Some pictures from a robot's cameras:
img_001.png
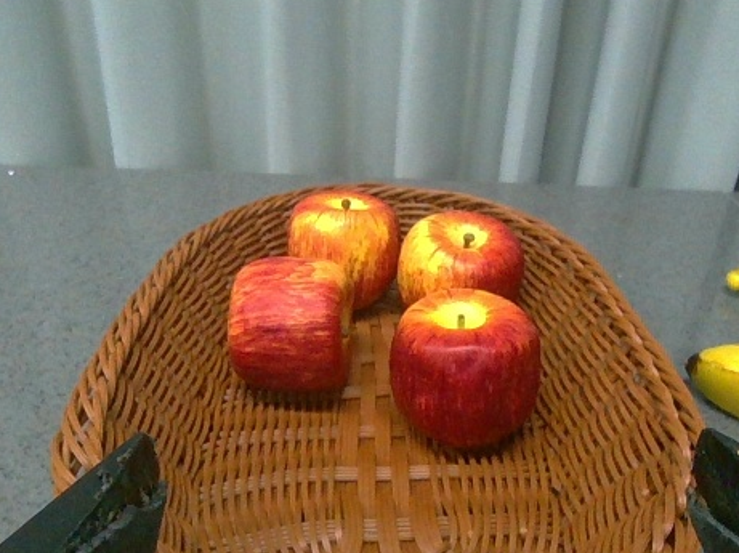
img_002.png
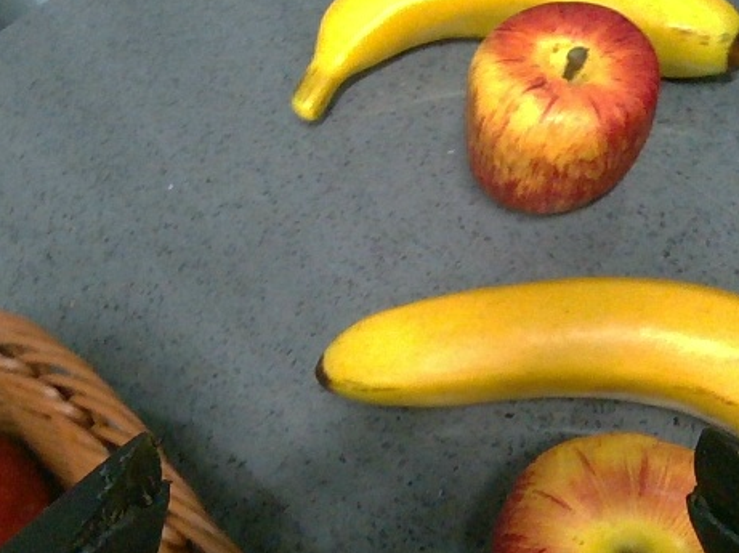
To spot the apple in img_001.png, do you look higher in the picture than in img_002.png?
no
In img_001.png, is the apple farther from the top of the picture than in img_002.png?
yes
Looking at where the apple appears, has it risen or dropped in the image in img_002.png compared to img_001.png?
risen
